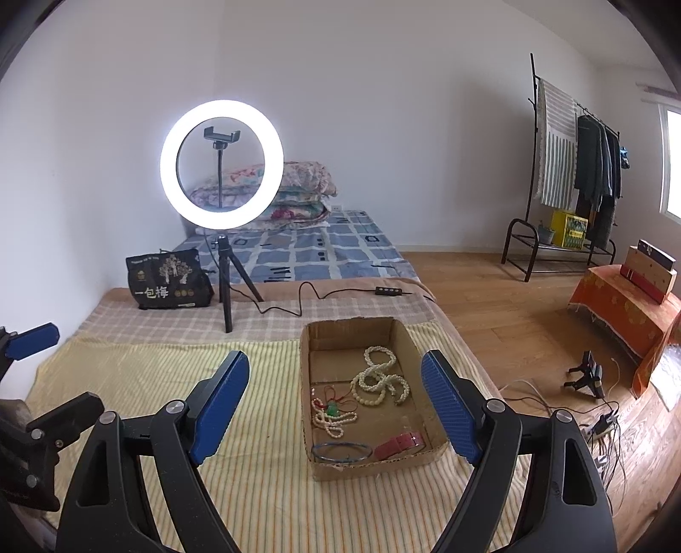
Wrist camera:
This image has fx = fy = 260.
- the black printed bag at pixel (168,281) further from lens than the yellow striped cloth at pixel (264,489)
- yes
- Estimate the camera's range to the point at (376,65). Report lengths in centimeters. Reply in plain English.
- From the viewpoint of this photo, the point at (376,65) is 125.8 cm away.
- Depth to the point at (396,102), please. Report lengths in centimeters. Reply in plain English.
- The point at (396,102) sits 139.3 cm from the camera.
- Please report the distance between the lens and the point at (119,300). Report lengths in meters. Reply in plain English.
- The camera sees the point at (119,300) at a depth of 0.595 m.
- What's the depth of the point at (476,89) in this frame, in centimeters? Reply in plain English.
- The range from the camera to the point at (476,89) is 130.5 cm.
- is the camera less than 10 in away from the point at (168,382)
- no
